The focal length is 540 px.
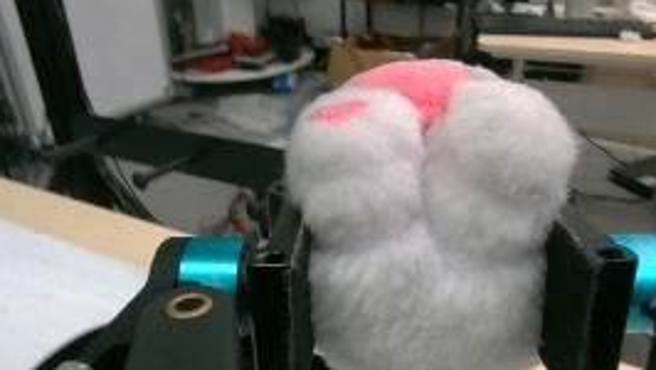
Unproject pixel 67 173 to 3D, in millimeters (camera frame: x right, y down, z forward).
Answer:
(-695, -29, 1479)

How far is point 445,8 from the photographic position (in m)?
3.012

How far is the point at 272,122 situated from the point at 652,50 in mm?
1706

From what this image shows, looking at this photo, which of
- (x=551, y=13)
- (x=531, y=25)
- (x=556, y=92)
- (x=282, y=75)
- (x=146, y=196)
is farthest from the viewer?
(x=282, y=75)

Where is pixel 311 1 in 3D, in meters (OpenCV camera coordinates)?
(-0.096, -1.163, 3.422)

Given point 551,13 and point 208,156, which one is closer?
point 208,156

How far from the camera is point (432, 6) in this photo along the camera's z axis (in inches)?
120.01

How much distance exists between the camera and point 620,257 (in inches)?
2.78

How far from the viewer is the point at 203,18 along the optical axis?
3059 mm

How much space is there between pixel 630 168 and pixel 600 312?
221.8 centimetres

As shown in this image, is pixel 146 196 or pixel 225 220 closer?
pixel 225 220

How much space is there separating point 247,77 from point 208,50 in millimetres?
312

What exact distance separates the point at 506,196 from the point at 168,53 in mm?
2789

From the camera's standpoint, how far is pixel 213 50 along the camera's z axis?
293.8 centimetres

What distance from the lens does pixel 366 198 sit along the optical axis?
7.4 centimetres

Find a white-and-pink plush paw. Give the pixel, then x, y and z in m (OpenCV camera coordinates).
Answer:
[427, 242], at (0.015, 0.008, 0.077)

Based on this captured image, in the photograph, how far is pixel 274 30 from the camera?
3.297m

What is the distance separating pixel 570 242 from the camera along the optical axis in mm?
75
